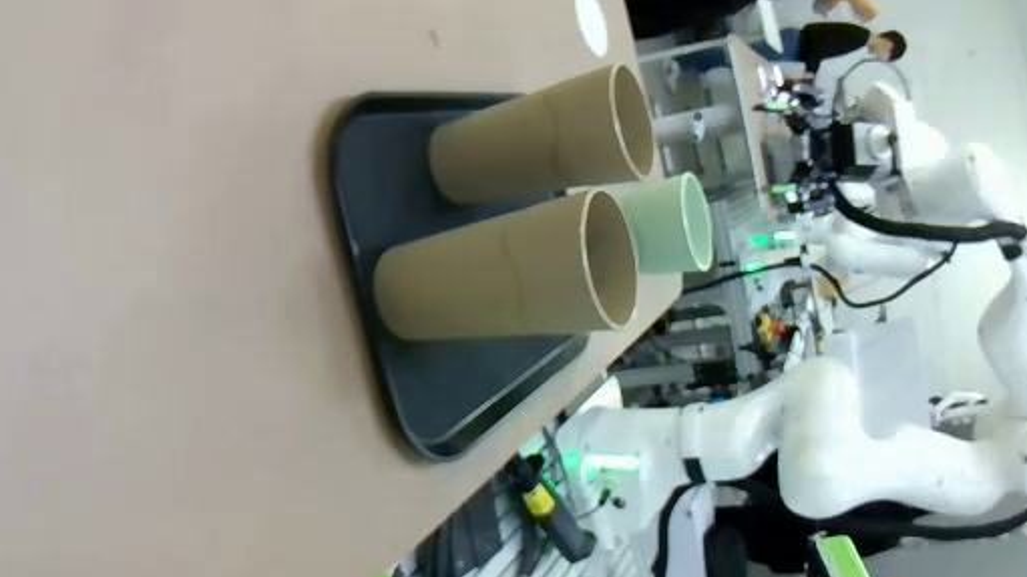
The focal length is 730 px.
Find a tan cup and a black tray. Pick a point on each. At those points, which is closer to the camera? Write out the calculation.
Tan cup: at (581, 131), depth ≈ 48.2 cm
Black tray: at (451, 389), depth ≈ 53.7 cm
Compare the depths: 48.2 < 53.7
Closer to the camera: tan cup
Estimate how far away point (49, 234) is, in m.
0.27
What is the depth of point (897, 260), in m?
2.10
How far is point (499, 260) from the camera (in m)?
0.42
